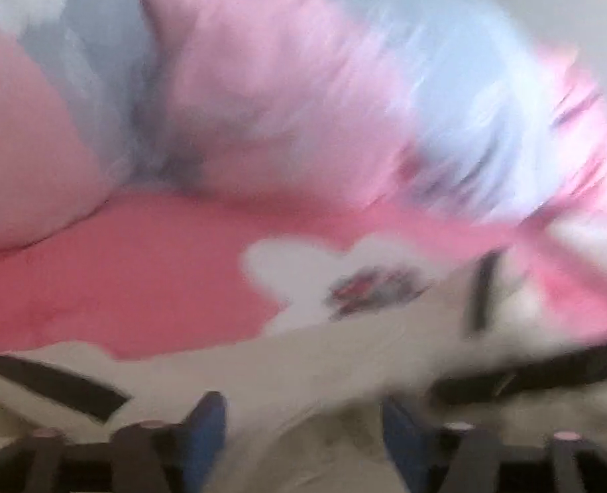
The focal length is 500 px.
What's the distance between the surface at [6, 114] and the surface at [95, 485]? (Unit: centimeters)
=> My estimate is 26.2 centimeters.
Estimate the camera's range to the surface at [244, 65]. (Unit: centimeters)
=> Around 36.1 centimeters.
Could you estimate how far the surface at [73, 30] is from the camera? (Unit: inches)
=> The depth is 11.6 inches.
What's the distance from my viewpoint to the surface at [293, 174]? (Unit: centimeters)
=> It's about 43.7 centimeters away.
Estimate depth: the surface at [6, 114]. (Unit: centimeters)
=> 26.0 centimeters.
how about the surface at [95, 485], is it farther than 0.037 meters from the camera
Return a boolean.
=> True
